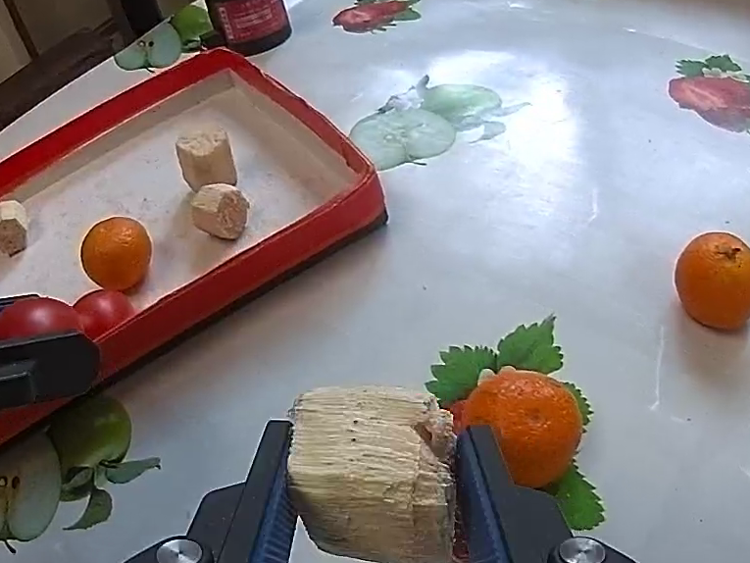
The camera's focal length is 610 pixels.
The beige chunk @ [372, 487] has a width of 2.9 cm.
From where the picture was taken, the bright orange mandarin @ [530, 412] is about 16.4 cm away.
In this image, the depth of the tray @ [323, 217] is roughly 23.9 cm.
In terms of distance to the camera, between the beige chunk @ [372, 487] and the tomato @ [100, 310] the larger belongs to the tomato.
